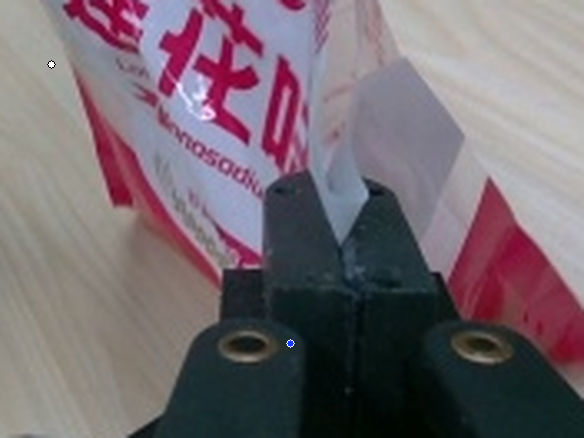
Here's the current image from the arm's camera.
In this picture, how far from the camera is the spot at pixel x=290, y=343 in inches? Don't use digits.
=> three inches
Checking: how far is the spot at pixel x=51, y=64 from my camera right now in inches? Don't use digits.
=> thirteen inches
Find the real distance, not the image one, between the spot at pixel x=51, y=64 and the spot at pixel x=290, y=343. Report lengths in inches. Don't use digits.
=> twelve inches
